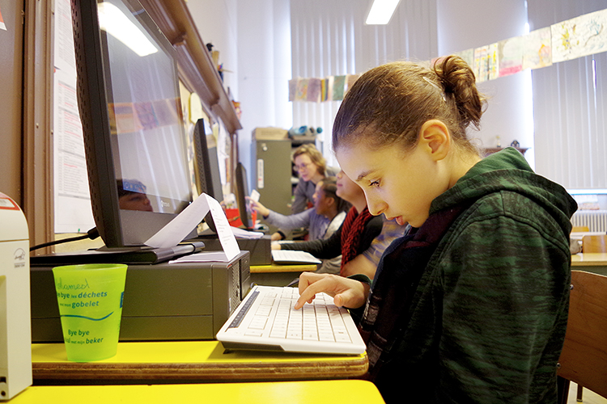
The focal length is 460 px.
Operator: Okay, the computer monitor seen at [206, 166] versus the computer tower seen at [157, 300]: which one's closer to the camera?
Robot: Pretty sure it's the computer tower.
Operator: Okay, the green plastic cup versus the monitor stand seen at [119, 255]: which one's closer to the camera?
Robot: Pretty sure it's the green plastic cup.
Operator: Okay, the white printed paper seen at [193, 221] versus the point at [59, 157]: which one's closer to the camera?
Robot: Pretty sure it's the white printed paper seen at [193, 221].
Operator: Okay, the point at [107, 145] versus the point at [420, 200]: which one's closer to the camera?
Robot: Pretty sure it's the point at [107, 145].
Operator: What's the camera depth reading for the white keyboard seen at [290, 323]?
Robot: That's 0.591 meters.
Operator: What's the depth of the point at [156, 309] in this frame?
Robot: Depth: 0.592 meters.
